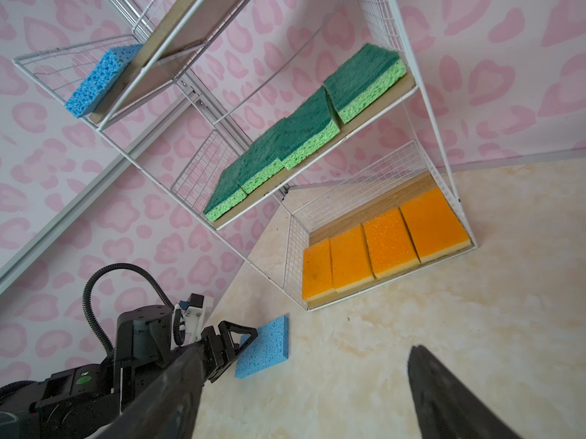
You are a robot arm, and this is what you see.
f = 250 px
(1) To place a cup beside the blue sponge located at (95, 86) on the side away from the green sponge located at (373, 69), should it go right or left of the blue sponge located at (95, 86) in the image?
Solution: left
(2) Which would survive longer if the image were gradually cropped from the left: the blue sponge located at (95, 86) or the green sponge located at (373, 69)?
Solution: the green sponge
